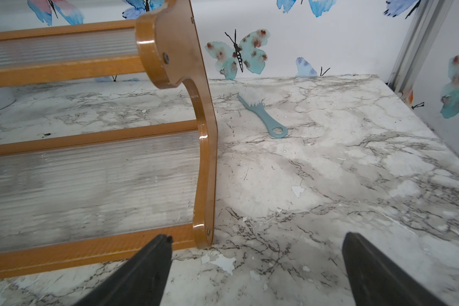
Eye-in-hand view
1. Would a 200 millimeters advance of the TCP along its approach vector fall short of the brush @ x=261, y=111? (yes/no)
Yes.
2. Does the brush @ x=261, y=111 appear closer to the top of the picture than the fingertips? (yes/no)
Yes.
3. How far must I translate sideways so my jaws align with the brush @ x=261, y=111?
13 millimeters right.
